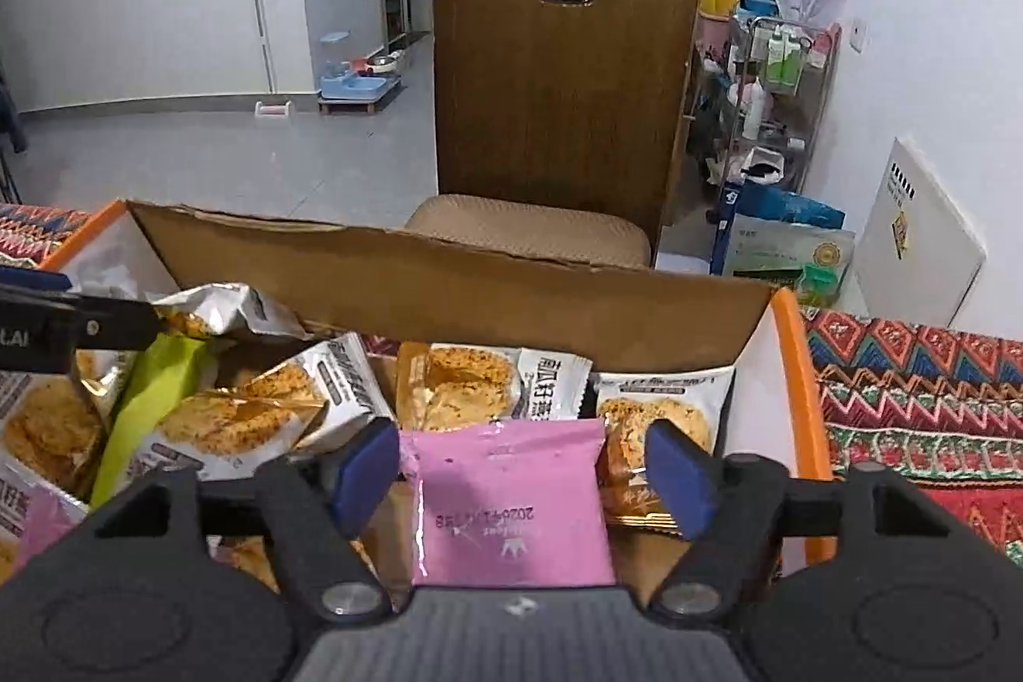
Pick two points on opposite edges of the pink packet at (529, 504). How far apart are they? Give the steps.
Actual size ≈ 5.8 cm
Endpoints: (415, 513), (600, 499)
Apparent size = √((600 − 415)² + (513 − 499)²) = 186 px
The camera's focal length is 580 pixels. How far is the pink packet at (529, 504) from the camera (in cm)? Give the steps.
Distance = focal length × actual size / apparent size = 580 × 5.8 / 186 = 18.1 cm
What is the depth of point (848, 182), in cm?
122.6
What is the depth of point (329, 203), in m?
1.78
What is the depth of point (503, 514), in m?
0.17
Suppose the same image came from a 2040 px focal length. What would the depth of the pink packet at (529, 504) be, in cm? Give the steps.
Distance = focal length × actual size / apparent size = 2040 × 5.8 / 186 = 63.6 cm
